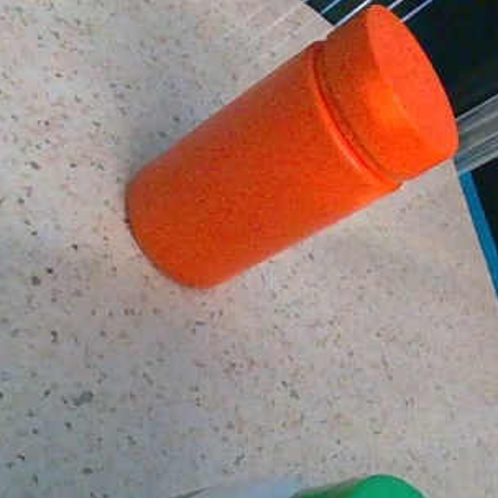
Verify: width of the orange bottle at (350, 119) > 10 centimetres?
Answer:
No.
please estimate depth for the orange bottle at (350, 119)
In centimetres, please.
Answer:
Approximately 18.0 centimetres.
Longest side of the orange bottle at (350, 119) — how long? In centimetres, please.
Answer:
About 11.4 centimetres.
